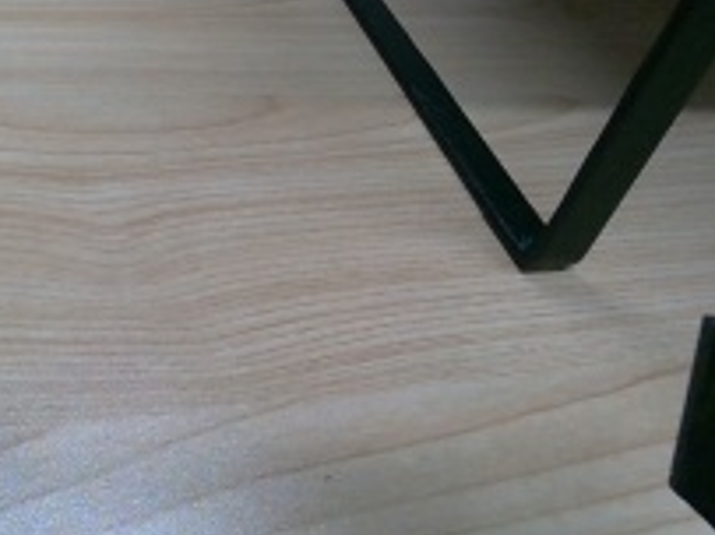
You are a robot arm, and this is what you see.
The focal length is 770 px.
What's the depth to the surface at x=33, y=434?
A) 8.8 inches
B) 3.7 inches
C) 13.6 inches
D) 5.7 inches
D) 5.7 inches
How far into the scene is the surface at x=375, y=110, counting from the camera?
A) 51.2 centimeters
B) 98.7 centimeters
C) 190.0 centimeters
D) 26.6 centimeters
D) 26.6 centimeters
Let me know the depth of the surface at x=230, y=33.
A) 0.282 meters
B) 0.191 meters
A) 0.282 meters
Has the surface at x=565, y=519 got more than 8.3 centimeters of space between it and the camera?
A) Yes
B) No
A) Yes
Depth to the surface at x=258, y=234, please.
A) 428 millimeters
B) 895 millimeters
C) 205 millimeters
C) 205 millimeters
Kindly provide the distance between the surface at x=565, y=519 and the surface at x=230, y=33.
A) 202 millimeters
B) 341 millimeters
A) 202 millimeters
